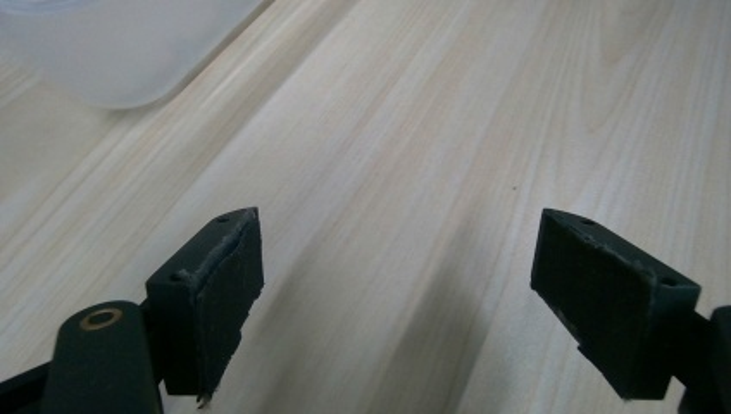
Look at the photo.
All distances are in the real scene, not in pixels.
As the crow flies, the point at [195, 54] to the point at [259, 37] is 30mm.
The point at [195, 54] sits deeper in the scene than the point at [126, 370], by 93mm.
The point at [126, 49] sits 121mm from the camera.
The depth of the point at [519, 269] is 128mm.
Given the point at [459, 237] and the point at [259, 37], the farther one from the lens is the point at [259, 37].
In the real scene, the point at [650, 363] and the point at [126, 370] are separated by 81mm, point to point.
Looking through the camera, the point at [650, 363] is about 62mm away.
